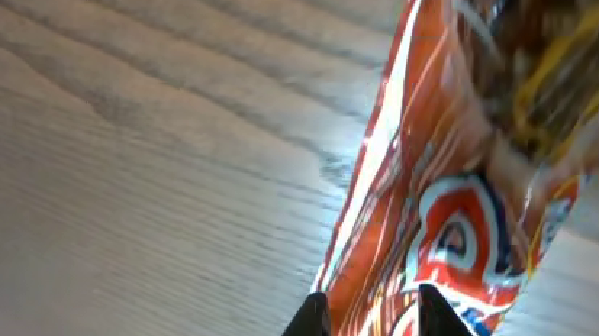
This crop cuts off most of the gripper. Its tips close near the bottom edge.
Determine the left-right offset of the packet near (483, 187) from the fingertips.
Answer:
Right by 1 inch
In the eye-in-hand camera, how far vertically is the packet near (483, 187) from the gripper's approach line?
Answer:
Up by 1 inch
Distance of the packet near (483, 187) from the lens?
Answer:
4 inches
